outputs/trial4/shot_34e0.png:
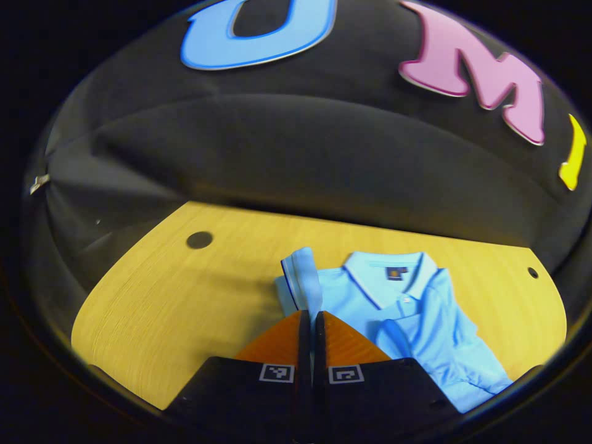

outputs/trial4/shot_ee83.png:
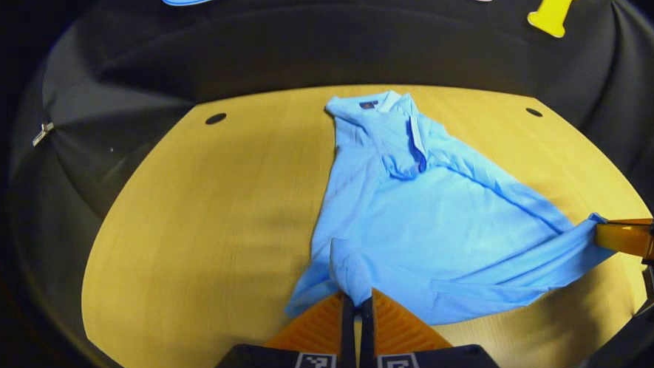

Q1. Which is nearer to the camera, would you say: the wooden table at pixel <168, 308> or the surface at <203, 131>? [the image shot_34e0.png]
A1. That's the wooden table at pixel <168, 308>.

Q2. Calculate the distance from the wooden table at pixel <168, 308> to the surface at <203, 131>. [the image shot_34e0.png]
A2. Estimated: 30 centimeters.

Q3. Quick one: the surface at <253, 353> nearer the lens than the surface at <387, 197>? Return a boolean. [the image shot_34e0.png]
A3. true

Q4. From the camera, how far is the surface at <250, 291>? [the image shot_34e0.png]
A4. It's 24 centimeters away.

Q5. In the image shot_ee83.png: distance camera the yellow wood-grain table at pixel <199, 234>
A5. Looks like 25 centimeters.

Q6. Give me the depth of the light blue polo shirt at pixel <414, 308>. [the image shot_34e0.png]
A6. The depth is 20 centimeters.

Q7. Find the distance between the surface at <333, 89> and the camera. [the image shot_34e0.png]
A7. 19 centimeters.

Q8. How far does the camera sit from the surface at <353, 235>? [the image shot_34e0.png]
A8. 36 centimeters, roughly.

